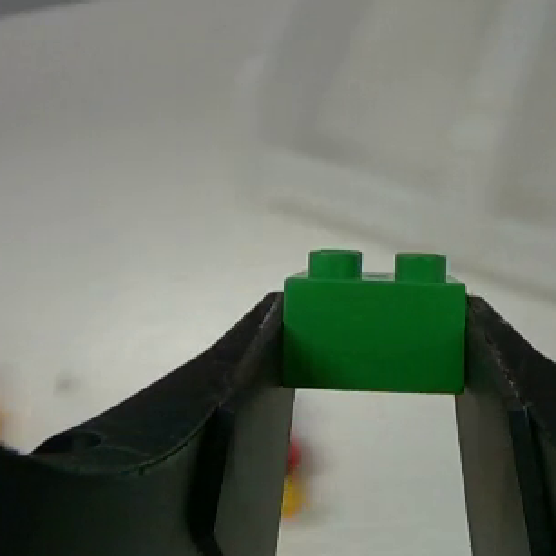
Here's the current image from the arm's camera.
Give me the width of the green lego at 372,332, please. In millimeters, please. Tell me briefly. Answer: The green lego at 372,332 measures 20 millimetres across.
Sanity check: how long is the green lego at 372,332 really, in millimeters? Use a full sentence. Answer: Based on the photo, the length of the green lego at 372,332 is estimated at 32 millimetres.
